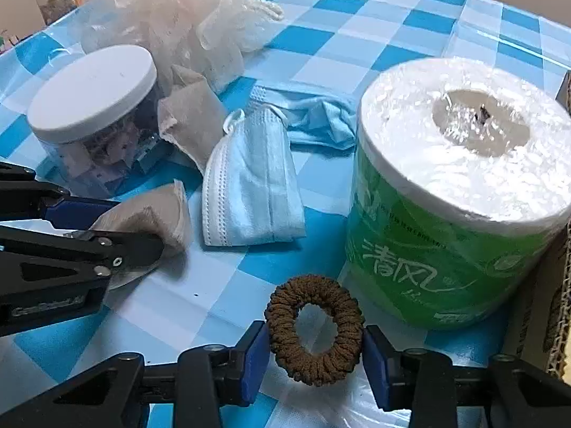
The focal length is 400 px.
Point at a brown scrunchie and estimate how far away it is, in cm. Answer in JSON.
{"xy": [328, 367], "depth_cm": 14.8}
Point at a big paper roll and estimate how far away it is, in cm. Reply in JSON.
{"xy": [469, 170], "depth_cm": 12.5}
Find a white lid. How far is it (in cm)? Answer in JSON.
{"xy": [89, 94], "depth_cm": 20.8}
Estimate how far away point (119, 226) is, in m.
0.179
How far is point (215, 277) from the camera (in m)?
0.213
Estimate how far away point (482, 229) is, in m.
0.120
